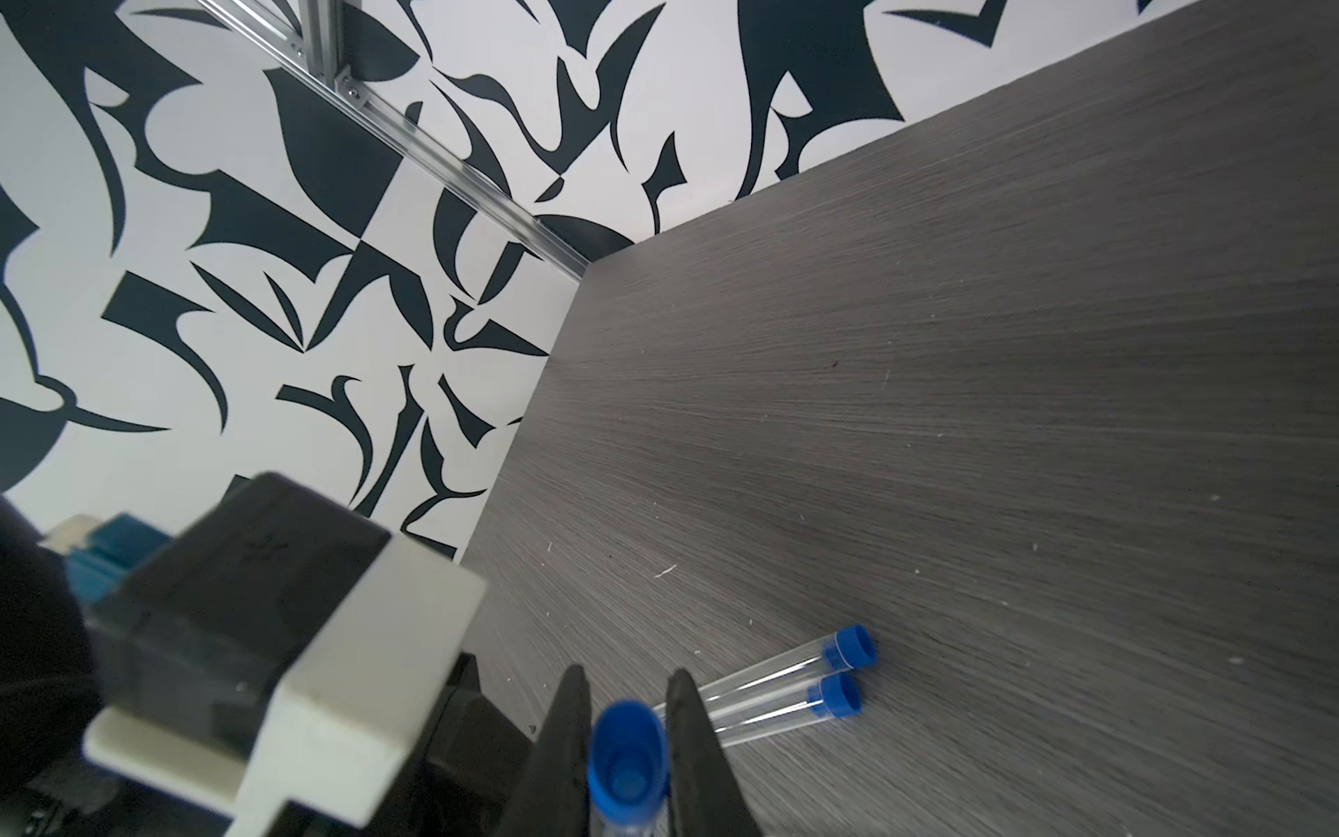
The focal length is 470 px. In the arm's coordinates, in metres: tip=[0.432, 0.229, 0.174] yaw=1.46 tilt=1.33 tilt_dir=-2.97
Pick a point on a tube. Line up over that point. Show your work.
Tube: pixel (797, 707)
Spot straight below the gripper: (649, 690)
Error right in the image ~ -0.067 m, after correcting for the viewing angle (in raw pixels, the point is right of the landing spot)
Error up in the image ~ 0.032 m, after correcting for the viewing angle (in raw pixels, the point is below the landing spot)
Image right, in the arm's axes = (cos(yaw), sin(yaw)) = (cos(1.46), sin(1.46)) = (0.111, 0.994)
Image up, in the arm's axes = (-sin(yaw), cos(yaw)) = (-0.994, 0.111)
Move = error right * image right + error up * image up = -0.067 * (0.111, 0.994) + 0.032 * (-0.994, 0.111) = (-0.039, -0.063) m
New position = tip + move = (0.432, 0.229) + (-0.039, -0.063) = (0.393, 0.166) m
Length of the move = sqrt((-0.039)**2 + (-0.063)**2) = 0.074 m
Already lined up (within 0.02 m)? 0.074 >= 0.02, so no
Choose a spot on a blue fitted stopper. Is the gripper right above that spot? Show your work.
Blue fitted stopper: pixel (630, 748)
Spot straight below the gripper: (649, 690)
Error right in the image ~ 0.007 m, after correcting for the viewing angle (in raw pixels, the point is left of the landing spot)
Error up in the image ~ -0.011 m
Image right, in the arm's axes = (cos(yaw), sin(yaw)) = (cos(1.46), sin(1.46)) = (0.111, 0.994)
Image up, in the arm's axes = (-sin(yaw), cos(yaw)) = (-0.994, 0.111)
Move = error right * image right + error up * image up = 0.007 * (0.111, 0.994) + (-0.011) * (-0.994, 0.111) = (0.012, 0.006) m
New position = tip + move = (0.432, 0.229) + (0.012, 0.006) = (0.444, 0.235) m
Length of the move = sqrt(0.012**2 + 0.006**2) = 0.013 m
Lined up (within 0.02 m)? 0.013 < 0.02, so yes
